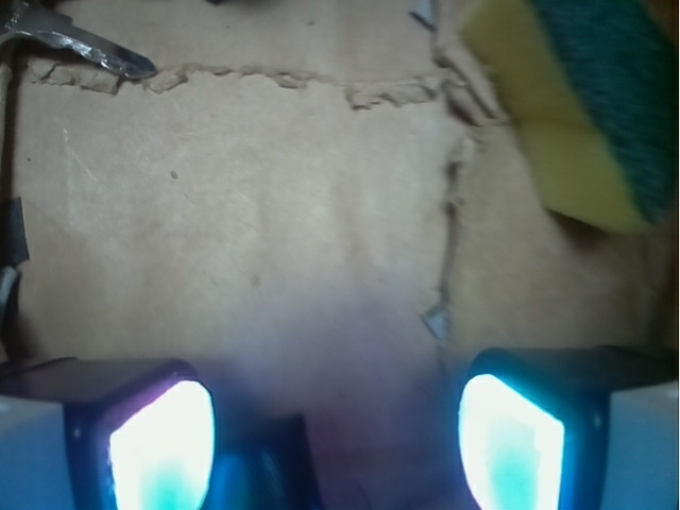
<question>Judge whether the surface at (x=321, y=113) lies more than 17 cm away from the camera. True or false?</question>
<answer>false</answer>
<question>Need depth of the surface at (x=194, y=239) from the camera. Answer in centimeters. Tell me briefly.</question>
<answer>About 8 cm from the camera.</answer>
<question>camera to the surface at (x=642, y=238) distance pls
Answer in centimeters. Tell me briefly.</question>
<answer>9 cm.</answer>
